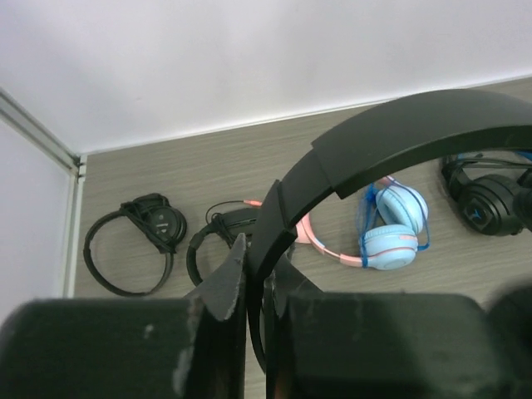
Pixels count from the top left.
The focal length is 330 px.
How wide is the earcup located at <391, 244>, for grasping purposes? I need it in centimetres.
Roughly 8cm.
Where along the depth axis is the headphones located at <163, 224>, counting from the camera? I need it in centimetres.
Roughly 55cm.
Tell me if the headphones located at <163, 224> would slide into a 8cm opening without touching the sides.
No.
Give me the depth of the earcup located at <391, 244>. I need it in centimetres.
Roughly 49cm.
